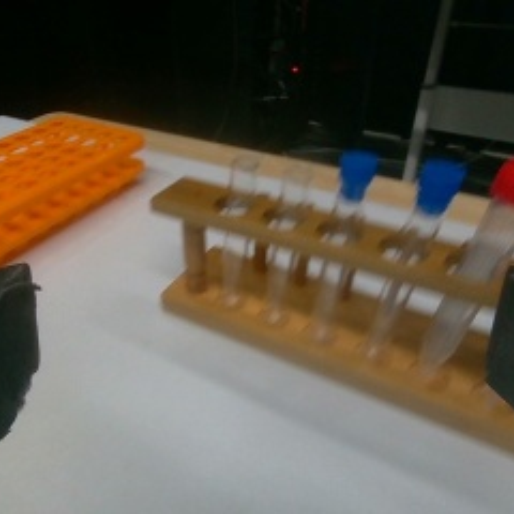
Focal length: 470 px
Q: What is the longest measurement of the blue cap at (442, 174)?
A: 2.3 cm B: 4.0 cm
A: A
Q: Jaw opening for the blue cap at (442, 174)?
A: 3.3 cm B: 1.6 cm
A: B
